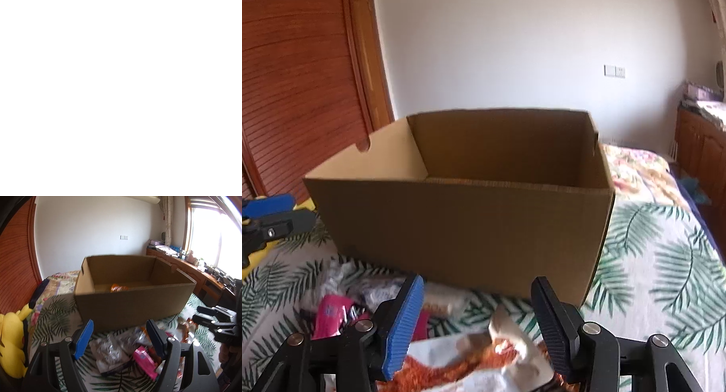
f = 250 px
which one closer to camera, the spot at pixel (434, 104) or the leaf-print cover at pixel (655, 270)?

the leaf-print cover at pixel (655, 270)

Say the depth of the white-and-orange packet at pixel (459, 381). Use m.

0.126 metres

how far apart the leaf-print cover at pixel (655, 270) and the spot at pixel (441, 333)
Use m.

0.232 metres

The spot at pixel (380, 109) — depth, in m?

1.958 metres

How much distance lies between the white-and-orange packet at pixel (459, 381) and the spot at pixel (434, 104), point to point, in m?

2.187 metres

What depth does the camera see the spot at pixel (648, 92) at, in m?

1.494 metres

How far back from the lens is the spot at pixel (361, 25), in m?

1.514 metres

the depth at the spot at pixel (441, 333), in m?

0.189 metres

